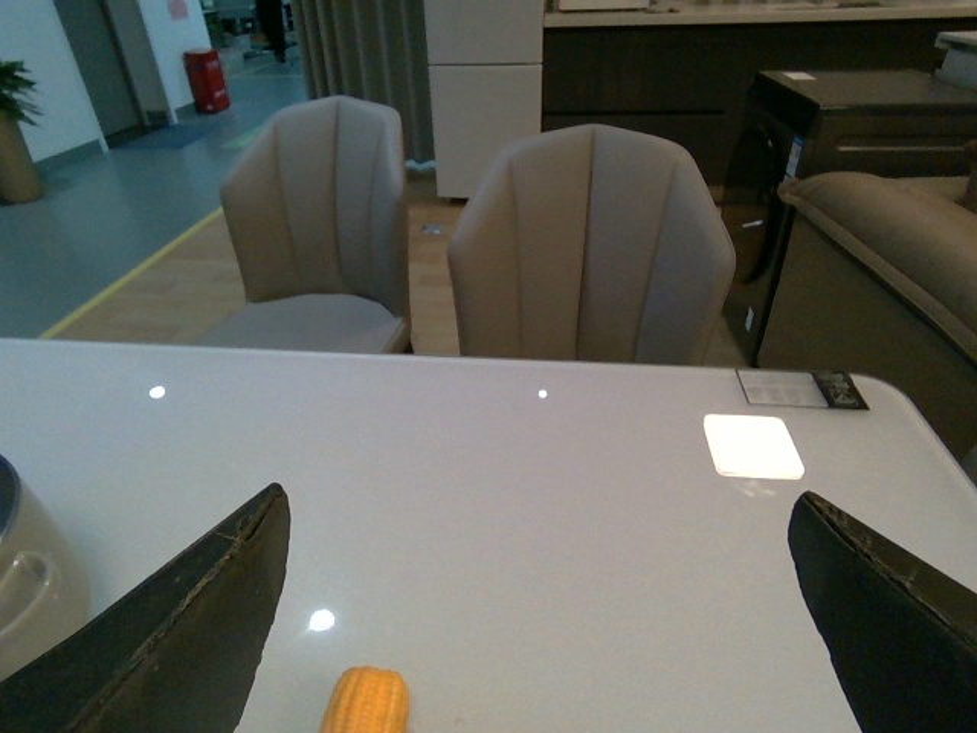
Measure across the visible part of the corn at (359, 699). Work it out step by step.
Real size ≈ 4.9 cm
Edge pixels: (330, 699), (408, 699)
Apparent size = 408 - 330 = 78 px
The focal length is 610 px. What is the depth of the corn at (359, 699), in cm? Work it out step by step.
Depth = focal length × real size / apparent size = 610 × 4.9 / 78 = 38.3 cm
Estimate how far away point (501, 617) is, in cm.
48.3
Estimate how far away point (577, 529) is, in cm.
56.2
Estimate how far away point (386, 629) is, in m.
0.469
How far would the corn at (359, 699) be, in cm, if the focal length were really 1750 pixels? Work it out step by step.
Depth = focal length × real size / apparent size = 1750 × 4.9 / 78 = 109.9 cm
